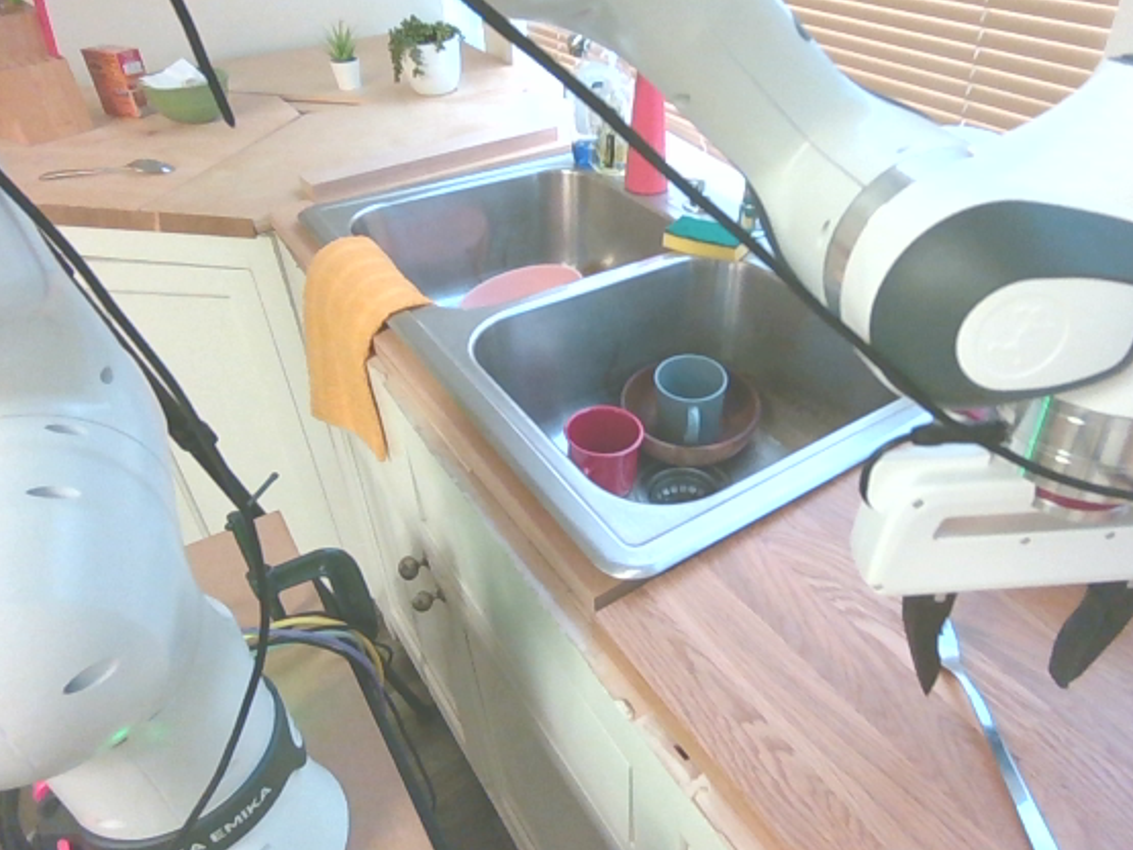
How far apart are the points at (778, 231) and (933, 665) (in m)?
0.260
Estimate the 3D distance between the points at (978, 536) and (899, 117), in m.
0.202
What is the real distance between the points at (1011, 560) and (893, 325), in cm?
18.3
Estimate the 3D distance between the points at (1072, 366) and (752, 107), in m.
0.168
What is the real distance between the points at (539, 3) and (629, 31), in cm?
7.8
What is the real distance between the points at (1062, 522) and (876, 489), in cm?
9.4
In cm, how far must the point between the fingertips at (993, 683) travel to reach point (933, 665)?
5.9
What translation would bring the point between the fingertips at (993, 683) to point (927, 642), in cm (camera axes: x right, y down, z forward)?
-5.3, -3.7, -4.0
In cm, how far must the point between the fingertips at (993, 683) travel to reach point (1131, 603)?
9.4
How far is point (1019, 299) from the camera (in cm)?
27.5
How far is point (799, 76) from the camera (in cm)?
34.9
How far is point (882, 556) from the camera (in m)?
0.396
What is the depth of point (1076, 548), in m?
0.402
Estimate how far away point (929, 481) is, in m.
0.375
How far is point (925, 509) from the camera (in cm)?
38.2
